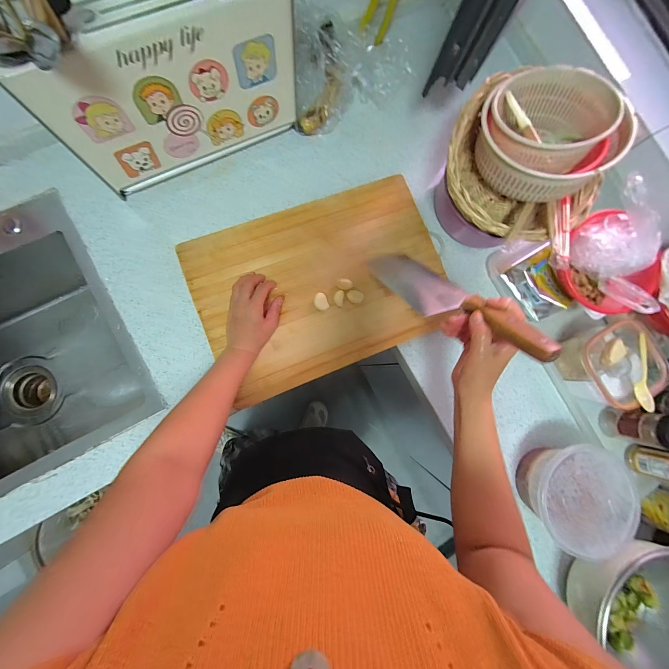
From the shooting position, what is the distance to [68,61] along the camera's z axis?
316mm

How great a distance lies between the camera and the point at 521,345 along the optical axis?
0.304m

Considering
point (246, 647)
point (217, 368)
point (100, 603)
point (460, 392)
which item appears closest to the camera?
point (246, 647)

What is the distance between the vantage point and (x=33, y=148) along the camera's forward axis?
0.516 meters

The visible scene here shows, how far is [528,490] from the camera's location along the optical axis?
1.653 ft

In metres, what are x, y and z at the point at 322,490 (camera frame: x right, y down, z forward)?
(-0.013, 0.179, 0.329)

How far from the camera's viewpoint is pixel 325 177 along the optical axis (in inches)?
22.87

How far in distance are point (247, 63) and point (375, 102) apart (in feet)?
0.982

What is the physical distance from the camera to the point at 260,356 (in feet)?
1.652

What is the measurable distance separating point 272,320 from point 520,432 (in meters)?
0.520

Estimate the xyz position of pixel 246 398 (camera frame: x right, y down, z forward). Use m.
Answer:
(-0.151, 0.108, 0.490)

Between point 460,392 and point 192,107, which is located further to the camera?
point 192,107

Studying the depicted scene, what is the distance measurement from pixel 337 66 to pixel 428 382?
610mm

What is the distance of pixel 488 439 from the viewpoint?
359 mm

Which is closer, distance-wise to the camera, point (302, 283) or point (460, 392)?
point (460, 392)

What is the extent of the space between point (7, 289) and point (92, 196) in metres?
0.279

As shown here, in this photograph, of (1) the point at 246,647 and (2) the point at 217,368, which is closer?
(1) the point at 246,647

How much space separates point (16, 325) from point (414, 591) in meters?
0.919

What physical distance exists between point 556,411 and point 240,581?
0.625 metres

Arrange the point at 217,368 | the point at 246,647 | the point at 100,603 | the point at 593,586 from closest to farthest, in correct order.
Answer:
1. the point at 246,647
2. the point at 100,603
3. the point at 217,368
4. the point at 593,586

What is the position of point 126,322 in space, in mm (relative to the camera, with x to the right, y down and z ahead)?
(-364, -20, 505)

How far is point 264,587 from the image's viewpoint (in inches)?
8.06

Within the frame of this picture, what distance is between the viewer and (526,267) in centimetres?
52.3
